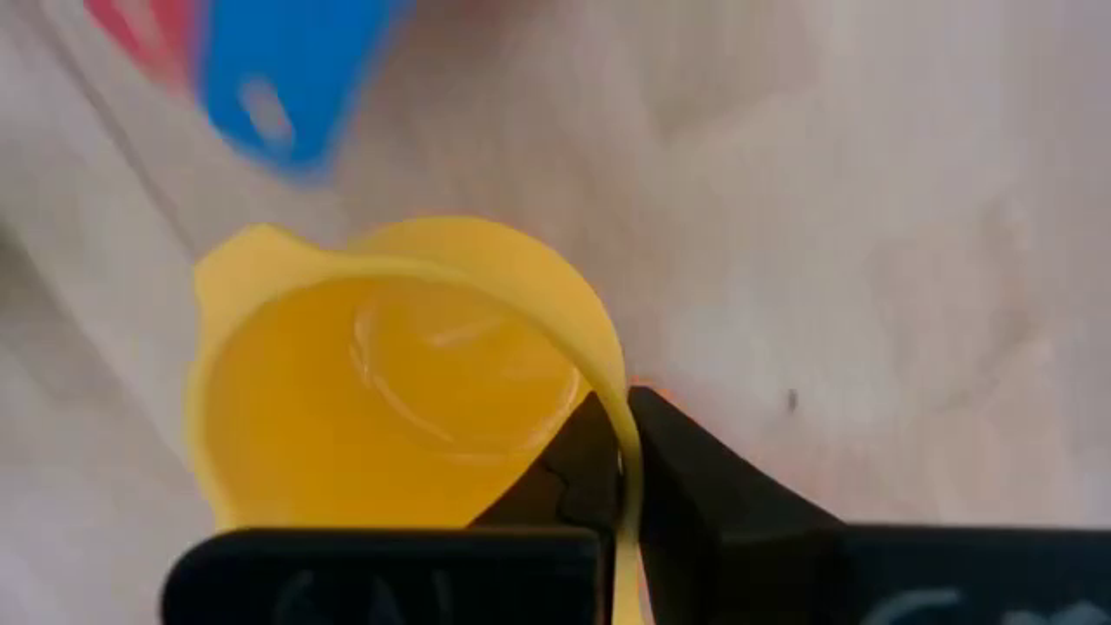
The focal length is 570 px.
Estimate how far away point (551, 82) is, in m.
0.158
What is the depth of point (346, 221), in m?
0.169
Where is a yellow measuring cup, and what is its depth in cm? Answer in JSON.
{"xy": [407, 355], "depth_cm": 13.8}
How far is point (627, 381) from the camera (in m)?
0.185
